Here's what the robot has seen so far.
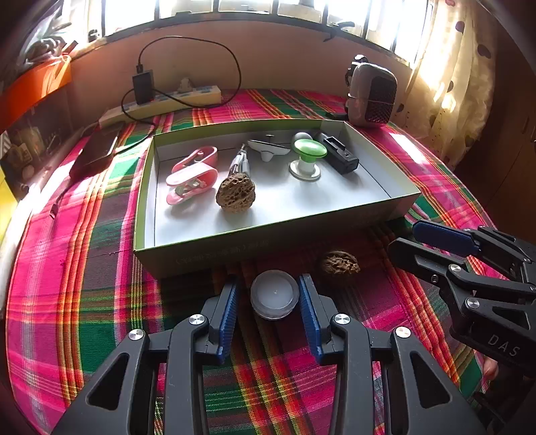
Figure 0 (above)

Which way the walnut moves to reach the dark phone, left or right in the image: left.
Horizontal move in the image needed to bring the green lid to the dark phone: left.
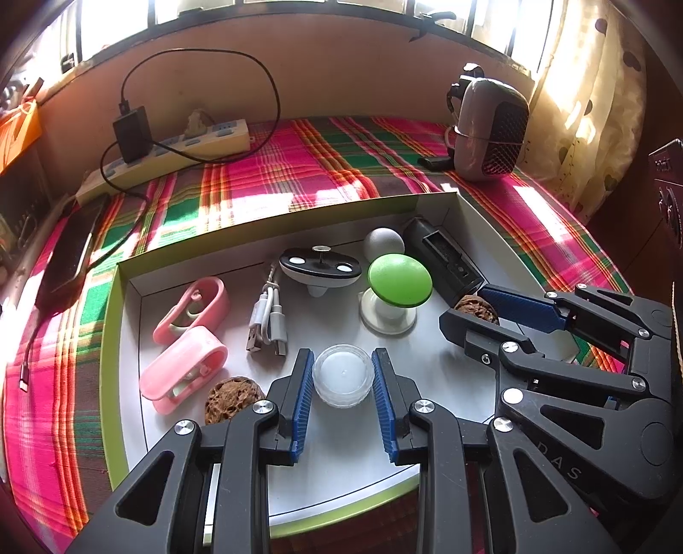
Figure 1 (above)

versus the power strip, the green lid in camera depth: closer
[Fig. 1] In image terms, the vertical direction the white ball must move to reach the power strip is up.
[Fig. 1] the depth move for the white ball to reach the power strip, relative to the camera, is farther
